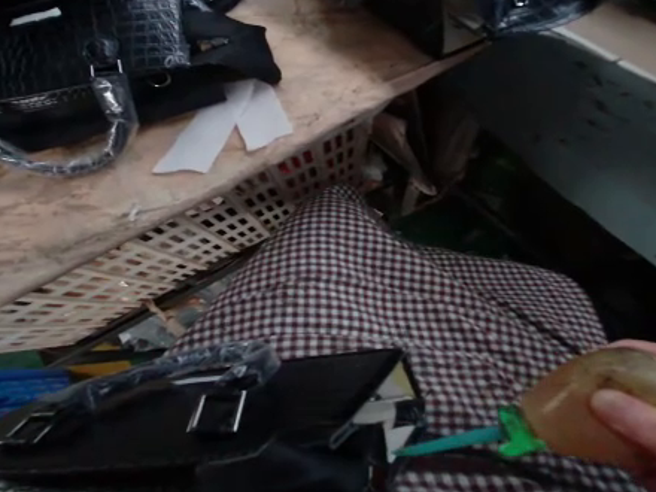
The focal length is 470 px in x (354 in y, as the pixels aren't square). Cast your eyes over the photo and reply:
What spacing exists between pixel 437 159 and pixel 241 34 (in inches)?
25.06

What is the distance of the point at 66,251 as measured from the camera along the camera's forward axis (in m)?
0.372

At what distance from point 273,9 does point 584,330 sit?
1.770ft

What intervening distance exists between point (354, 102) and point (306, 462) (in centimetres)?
33.3

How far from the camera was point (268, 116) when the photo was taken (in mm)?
382

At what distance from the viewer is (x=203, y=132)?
0.386 m

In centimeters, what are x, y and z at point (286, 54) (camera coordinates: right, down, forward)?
(-3.9, -24.1, 40.7)

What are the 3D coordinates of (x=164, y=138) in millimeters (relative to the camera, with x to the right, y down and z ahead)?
(-143, -127, 395)

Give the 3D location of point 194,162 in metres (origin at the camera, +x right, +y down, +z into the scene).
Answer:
(-0.111, -0.094, 0.380)

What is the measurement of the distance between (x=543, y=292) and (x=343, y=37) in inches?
16.58

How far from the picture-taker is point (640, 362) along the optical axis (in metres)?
0.250

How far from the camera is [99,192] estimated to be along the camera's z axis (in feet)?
1.259

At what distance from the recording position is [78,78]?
0.325 metres

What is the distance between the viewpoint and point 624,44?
343mm

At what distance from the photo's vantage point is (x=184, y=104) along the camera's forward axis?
377mm

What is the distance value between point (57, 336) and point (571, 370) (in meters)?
0.618

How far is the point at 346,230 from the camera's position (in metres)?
0.503
